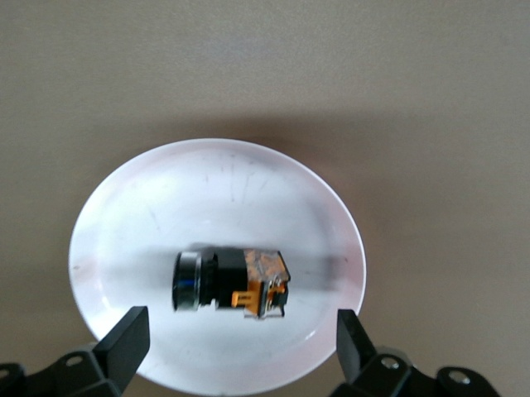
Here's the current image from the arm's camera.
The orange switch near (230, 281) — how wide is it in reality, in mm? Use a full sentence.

The true width of the orange switch near (230, 281) is 37 mm.

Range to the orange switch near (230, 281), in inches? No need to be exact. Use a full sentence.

The distance between the lens and the orange switch near (230, 281) is 7 in.

